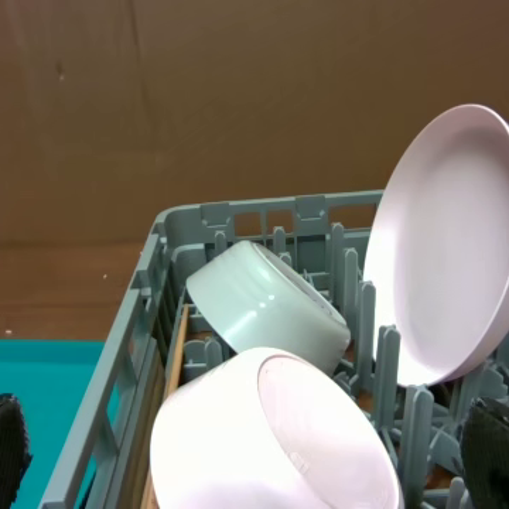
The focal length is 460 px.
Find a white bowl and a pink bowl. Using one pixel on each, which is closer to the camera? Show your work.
White bowl: at (267, 306), depth ~ 26.4 cm
Pink bowl: at (275, 433), depth ~ 17.6 cm
Depths: 17.6 < 26.4
Closer to the camera: pink bowl
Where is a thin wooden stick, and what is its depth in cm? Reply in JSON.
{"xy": [171, 369], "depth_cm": 35.8}
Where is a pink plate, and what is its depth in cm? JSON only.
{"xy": [458, 242], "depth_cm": 30.3}
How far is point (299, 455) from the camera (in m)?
0.176
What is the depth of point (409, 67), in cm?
51.9
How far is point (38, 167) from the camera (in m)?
0.602
